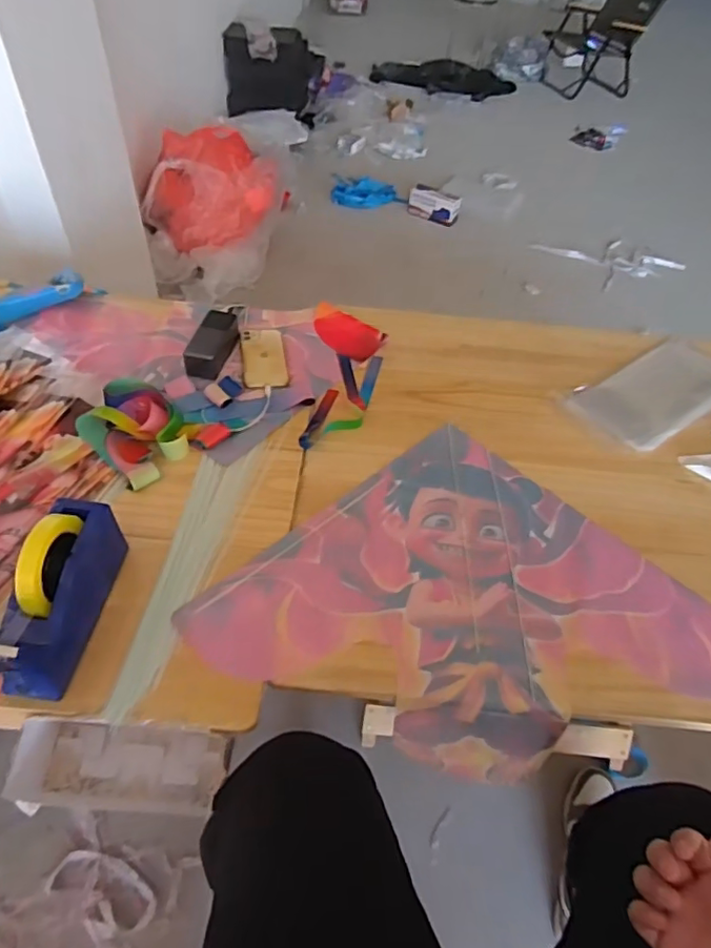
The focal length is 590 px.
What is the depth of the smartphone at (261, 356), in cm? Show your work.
Opposite edges: (264, 329), (264, 389)
True span parallel to the image plane ~ 10.8 cm
Span in the image = 389 - 329 = 60 px
Depth = focal length * true span / span in the image = 590 * 10.8 / 60 = 106.2 cm
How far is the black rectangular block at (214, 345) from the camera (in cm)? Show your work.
Opposite edges: (232, 310), (191, 379)
True span parallel to the image plane ~ 13.9 cm
Span in the image = sqrt((232 - 191)**2 + (379 - 310)**2) = 80 px
Depth = focal length * true span / span in the image = 590 * 13.9 / 80 = 102.5 cm
